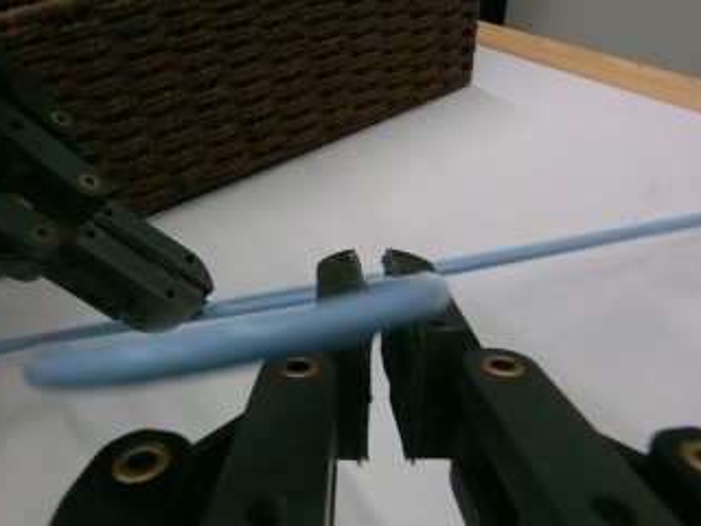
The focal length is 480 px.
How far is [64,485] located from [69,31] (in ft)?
0.655

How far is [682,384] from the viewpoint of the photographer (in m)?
0.180

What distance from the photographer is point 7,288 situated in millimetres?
255

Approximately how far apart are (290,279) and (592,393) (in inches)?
5.52

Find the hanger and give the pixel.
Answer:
(579, 239)

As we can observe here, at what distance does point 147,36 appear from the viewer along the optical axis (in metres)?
0.236

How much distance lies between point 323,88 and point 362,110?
3.7cm

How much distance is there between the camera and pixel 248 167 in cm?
30.5

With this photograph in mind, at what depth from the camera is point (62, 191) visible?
5.26 inches

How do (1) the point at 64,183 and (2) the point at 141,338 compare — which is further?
(2) the point at 141,338

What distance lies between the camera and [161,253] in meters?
0.138

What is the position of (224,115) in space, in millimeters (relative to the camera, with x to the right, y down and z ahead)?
(-75, -88, 279)

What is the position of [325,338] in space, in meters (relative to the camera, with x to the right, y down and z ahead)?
(-0.004, 0.013, 0.080)

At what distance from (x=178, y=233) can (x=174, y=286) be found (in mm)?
150

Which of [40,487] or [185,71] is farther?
[185,71]

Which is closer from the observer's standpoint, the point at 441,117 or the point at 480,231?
the point at 480,231

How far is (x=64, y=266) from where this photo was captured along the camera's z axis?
126 mm

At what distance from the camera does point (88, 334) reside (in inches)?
8.81
